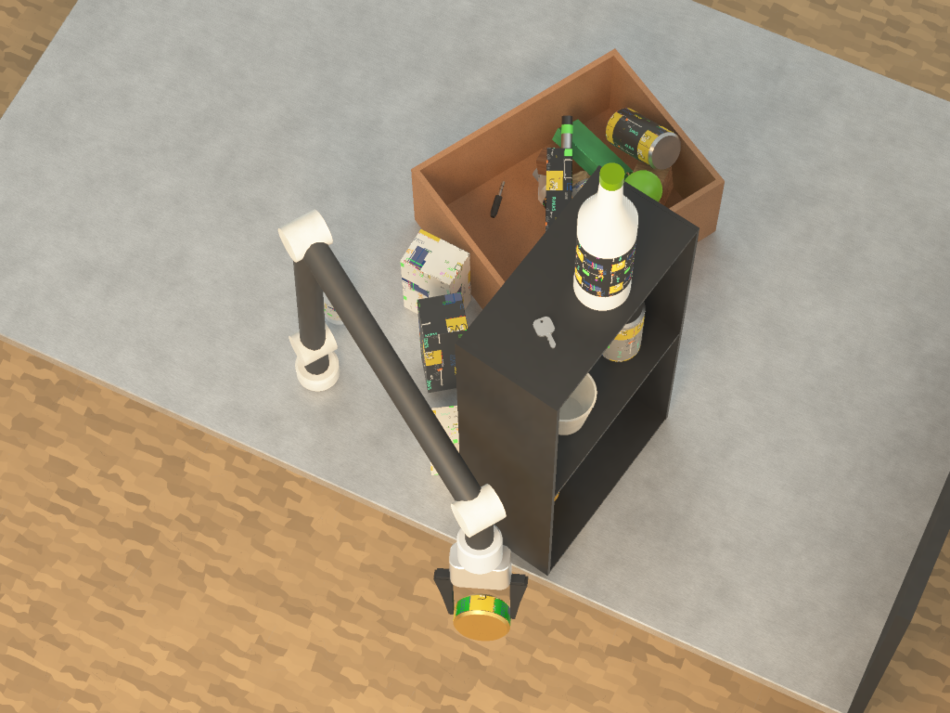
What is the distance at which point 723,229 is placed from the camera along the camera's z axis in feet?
12.47

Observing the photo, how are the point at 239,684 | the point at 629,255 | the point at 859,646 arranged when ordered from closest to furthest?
1. the point at 629,255
2. the point at 859,646
3. the point at 239,684

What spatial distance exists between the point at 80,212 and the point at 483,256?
0.72 m

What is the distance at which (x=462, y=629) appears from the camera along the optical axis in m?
3.40

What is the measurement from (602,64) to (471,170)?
275 mm

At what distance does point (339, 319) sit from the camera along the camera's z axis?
3.72 metres

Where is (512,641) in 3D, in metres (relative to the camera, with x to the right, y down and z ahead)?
(0.068, 0.514, 4.148)

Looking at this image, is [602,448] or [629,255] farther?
[602,448]

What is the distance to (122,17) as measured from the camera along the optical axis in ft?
13.08

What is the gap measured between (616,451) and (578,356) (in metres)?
0.66

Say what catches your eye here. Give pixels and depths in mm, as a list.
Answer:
- plug (496, 201): 3809 mm

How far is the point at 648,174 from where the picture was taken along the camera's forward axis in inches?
143.51

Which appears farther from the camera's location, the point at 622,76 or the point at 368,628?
the point at 368,628

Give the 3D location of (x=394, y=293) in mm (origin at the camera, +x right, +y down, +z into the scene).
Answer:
(-132, -103, 3757)

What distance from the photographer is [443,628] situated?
4.16 metres

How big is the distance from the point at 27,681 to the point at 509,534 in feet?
3.62

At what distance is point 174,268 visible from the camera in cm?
378.0

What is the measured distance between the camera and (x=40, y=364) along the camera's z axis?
4387 millimetres
